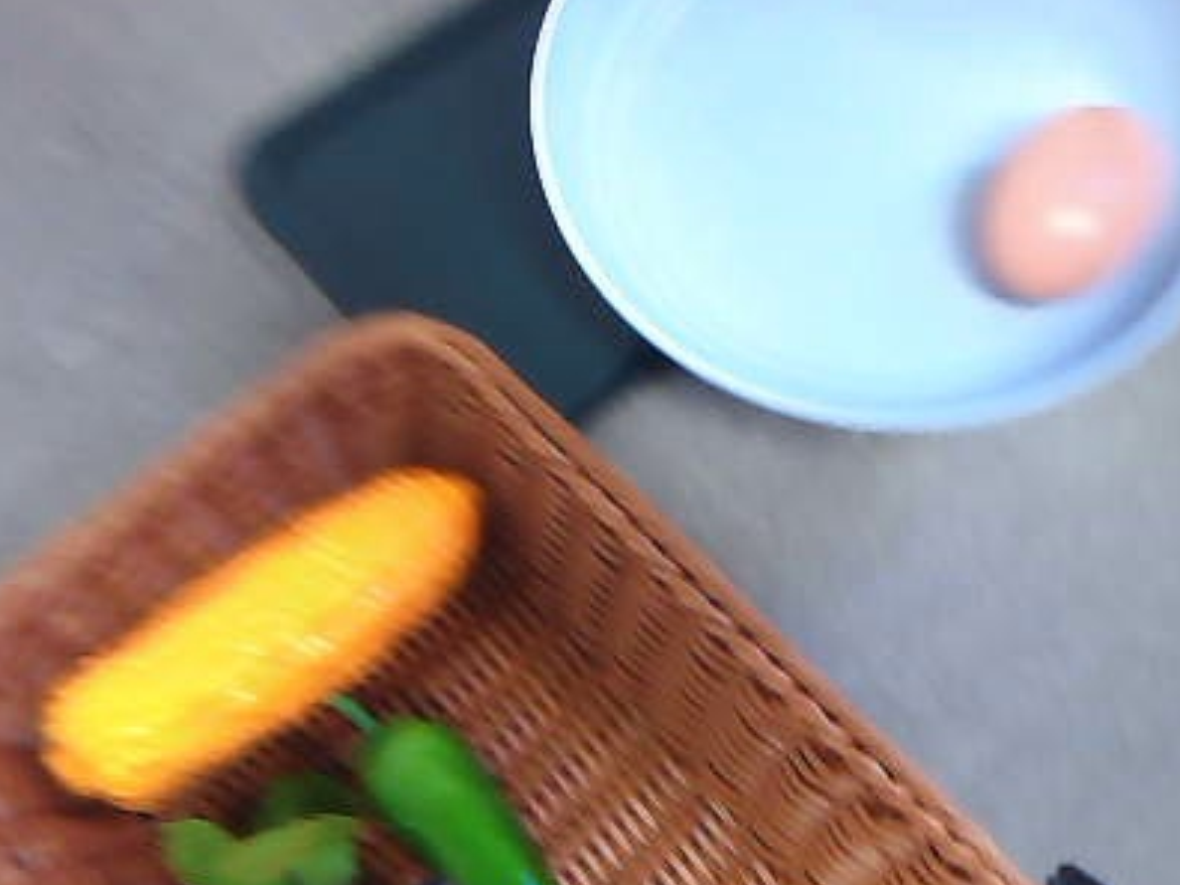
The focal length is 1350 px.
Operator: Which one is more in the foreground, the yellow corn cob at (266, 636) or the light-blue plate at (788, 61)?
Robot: The yellow corn cob, by the look of it.
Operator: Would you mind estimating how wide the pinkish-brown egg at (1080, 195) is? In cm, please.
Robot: About 6.8 centimeters, judging by the image.
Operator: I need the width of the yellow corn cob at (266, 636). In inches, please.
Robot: I'd estimate 1.8 inches.
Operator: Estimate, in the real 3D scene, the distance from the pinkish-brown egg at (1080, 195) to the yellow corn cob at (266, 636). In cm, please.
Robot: ~27.4 centimeters
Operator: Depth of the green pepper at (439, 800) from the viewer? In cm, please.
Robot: Looks like 37.4 centimeters.
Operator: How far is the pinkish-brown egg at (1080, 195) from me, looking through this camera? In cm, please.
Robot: Looks like 41.9 centimeters.
